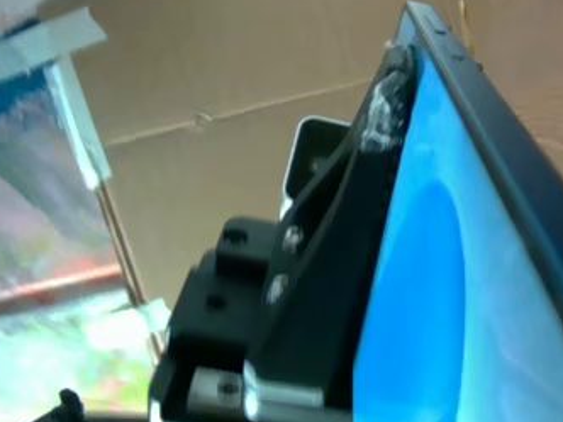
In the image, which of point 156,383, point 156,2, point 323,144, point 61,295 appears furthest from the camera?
point 61,295

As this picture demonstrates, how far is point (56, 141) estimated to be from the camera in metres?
0.847

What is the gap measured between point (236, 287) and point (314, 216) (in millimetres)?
39

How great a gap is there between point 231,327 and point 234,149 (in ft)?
2.275

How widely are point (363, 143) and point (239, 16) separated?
0.752 metres

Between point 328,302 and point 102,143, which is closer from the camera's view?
point 328,302

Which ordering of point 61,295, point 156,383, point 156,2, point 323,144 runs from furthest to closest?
point 61,295 → point 156,2 → point 323,144 → point 156,383

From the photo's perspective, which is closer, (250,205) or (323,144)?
(323,144)

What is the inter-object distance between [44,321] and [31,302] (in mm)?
35

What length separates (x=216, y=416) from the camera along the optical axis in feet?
0.481

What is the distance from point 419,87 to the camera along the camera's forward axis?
0.109 meters

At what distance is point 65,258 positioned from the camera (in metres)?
0.877

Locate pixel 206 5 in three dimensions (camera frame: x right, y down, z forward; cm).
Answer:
(-10.5, -29.4, 81.4)

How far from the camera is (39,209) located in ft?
2.834

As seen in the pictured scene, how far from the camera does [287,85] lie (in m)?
0.826

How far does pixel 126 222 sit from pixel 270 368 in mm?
771

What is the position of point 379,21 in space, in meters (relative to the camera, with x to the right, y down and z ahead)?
(0.146, -0.280, 0.808)

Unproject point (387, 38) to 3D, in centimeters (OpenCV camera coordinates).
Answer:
(15.9, -25.7, 81.1)

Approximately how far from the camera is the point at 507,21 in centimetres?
64.5

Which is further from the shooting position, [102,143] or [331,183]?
[102,143]

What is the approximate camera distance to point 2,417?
3.062 feet

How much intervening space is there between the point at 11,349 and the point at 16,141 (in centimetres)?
32.7

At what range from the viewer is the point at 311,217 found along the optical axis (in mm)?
151
